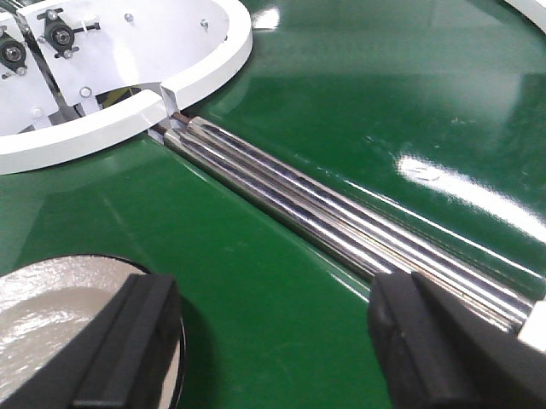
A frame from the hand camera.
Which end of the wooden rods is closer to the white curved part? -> They're shiny metal, not wooden; the upper-left end
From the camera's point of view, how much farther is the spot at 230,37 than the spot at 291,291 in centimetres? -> 32.2 cm
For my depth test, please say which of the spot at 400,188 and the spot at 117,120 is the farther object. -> the spot at 117,120
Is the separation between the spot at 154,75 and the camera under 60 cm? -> no
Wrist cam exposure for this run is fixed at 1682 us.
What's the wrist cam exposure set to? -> 1682 us
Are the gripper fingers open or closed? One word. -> Open
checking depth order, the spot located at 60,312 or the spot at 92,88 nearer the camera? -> the spot located at 60,312
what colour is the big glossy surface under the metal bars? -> dark green
